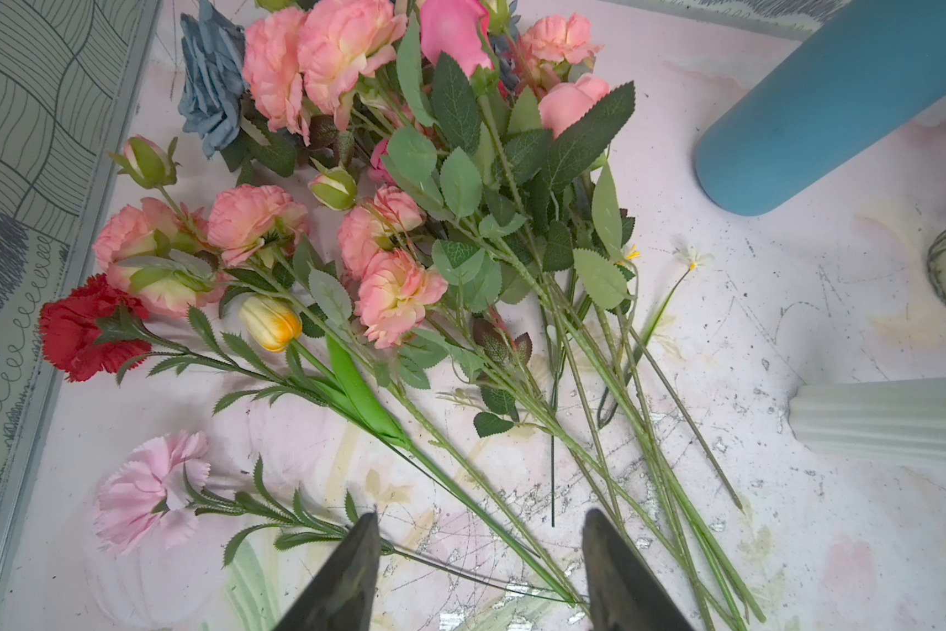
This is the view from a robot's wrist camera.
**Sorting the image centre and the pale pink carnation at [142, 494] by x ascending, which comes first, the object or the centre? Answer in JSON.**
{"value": "the object"}

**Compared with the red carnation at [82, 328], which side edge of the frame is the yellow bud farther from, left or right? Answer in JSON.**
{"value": "left"}

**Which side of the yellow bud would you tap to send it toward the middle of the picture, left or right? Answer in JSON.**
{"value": "left"}

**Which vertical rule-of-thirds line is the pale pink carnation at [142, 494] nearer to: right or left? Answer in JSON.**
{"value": "left"}

